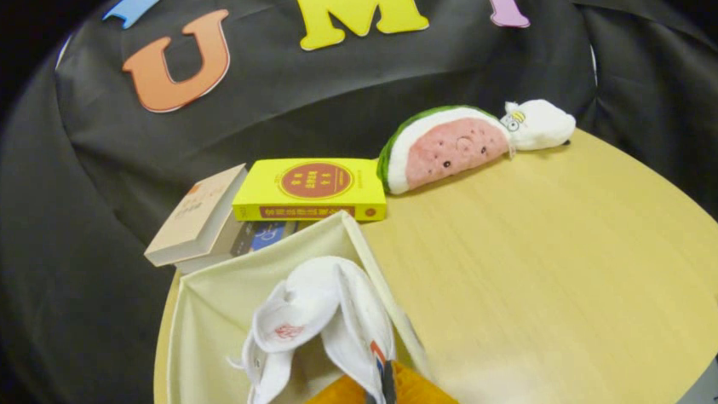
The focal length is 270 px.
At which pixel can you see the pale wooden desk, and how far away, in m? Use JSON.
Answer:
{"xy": [562, 270], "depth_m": 0.276}

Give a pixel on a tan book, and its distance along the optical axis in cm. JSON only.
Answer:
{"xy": [196, 216], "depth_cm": 44.9}

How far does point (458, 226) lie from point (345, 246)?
248 millimetres

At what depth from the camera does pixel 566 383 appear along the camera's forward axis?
5.82 inches

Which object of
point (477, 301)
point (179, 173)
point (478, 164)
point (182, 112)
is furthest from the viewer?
point (179, 173)

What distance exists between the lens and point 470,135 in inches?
18.66

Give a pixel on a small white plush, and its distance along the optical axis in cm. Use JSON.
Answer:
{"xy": [539, 124], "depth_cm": 48.5}

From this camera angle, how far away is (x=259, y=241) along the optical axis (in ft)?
1.46

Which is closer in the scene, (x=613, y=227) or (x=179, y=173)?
(x=613, y=227)

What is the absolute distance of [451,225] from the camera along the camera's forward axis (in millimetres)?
418

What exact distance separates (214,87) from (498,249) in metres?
0.75

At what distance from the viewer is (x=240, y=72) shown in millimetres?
571

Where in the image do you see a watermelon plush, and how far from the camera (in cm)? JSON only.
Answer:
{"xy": [444, 150], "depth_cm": 46.9}

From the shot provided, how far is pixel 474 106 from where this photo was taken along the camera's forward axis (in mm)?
745

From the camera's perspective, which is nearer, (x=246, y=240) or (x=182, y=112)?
(x=246, y=240)

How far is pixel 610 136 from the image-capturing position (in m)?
0.70

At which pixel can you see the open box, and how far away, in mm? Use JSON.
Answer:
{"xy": [205, 331], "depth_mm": 214}

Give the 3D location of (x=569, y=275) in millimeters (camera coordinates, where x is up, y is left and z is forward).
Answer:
(-99, -270, 265)

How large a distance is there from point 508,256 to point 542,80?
83.9cm

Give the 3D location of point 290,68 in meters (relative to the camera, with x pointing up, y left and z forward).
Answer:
(0.391, 0.182, 0.598)

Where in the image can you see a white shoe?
[314,314]

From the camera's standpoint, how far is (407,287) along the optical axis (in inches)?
13.01

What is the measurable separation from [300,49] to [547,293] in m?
0.76
